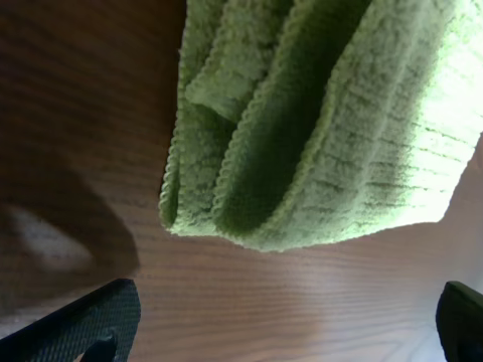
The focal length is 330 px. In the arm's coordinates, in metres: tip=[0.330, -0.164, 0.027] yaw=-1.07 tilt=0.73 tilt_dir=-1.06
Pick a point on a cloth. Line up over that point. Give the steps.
Cloth: pixel (339, 89)
Spot straight below the gripper: (212, 238)
Gap right in the image ≈ 0.014 m
Gap up in the image ≈ 0.059 m
Image right, in the arm's axes = (cos(yaw), sin(yaw)) = (cos(-1.07), sin(-1.07)) = (0.480, -0.877)
Image up, in the arm's axes = (-sin(yaw), cos(yaw)) = (0.877, 0.480)
Move = gap right × image right + gap up × image up = 0.014 × (0.480, -0.877) + 0.059 × (0.877, 0.480) = (0.058, 0.016) m
New position = tip + move = (0.330, -0.164) + (0.058, 0.016) = (0.388, -0.148) m
Distance to move = √(0.058² + 0.016²) = 0.060 m
Lined up before moving (within 0.02 m)? 0.060 ≥ 0.02, so no
